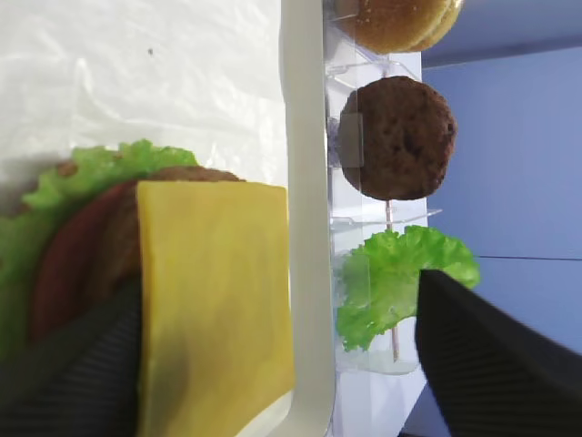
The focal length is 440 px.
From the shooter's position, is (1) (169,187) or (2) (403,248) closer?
(1) (169,187)

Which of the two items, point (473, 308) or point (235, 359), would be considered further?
point (235, 359)

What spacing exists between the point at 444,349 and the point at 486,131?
2.974ft

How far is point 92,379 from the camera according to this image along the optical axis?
3.07 inches

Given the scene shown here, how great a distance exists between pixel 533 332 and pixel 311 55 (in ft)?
0.747

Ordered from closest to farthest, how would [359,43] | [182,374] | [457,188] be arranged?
1. [182,374]
2. [359,43]
3. [457,188]

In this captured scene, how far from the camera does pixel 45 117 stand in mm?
144

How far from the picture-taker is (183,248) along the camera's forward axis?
12.6cm

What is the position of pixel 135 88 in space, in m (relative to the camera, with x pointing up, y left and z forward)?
(0.043, 0.062, 0.177)

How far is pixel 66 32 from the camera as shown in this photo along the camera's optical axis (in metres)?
0.152

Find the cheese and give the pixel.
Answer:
(214, 301)

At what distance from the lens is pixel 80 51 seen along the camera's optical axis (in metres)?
0.156

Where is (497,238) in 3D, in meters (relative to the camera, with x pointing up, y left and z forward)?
(-0.084, -0.421, 0.916)

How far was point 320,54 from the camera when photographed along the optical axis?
0.279 m

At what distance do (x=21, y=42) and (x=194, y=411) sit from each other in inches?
4.81

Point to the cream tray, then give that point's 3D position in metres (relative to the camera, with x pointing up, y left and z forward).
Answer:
(305, 182), at (0.010, -0.008, 0.280)

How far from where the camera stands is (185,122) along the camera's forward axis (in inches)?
7.91

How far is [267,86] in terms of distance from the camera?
262 mm

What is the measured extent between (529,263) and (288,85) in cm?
80.1
